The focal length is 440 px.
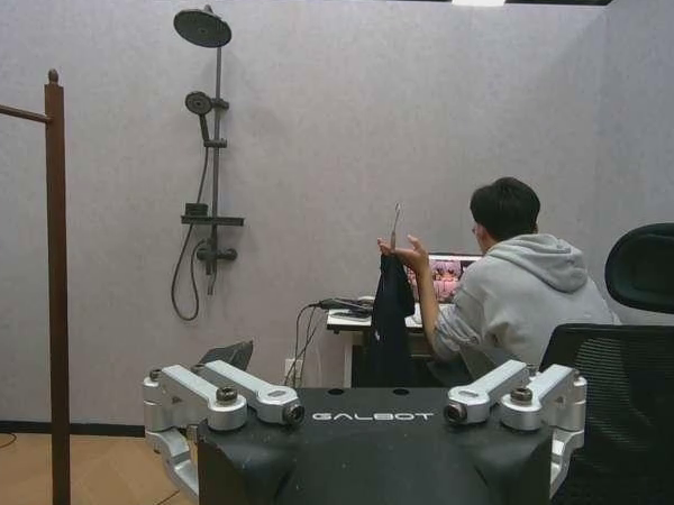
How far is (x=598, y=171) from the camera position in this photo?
6.917 ft

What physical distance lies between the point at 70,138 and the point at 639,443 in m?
2.510

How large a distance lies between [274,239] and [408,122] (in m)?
0.862

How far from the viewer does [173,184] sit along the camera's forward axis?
7.077ft

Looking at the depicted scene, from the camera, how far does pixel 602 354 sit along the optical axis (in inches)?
32.77

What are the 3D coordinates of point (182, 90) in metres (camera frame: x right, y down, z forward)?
(-0.751, -0.791, 2.127)

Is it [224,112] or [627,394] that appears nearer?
[627,394]

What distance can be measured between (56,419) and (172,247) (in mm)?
960

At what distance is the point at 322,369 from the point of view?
7.236 ft

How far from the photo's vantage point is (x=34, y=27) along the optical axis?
211.6 centimetres

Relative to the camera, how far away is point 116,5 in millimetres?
2103

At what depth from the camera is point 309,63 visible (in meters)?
2.109

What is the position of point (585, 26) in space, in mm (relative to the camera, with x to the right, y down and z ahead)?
(1187, -1081, 2075)

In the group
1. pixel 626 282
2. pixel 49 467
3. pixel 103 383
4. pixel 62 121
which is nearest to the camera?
pixel 626 282

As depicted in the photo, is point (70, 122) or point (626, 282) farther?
point (70, 122)

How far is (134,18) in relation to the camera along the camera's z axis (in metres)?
2.106

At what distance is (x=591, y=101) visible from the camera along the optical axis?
210.0 cm

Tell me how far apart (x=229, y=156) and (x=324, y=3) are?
827 mm

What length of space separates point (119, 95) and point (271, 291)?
1211mm

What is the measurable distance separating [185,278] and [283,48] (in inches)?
48.08

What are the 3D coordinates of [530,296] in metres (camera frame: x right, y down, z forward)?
(0.473, 0.108, 1.073)

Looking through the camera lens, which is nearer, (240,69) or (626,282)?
(626,282)

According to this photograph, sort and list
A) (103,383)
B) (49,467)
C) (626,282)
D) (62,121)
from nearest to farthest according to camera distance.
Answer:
(626,282) < (62,121) < (49,467) < (103,383)
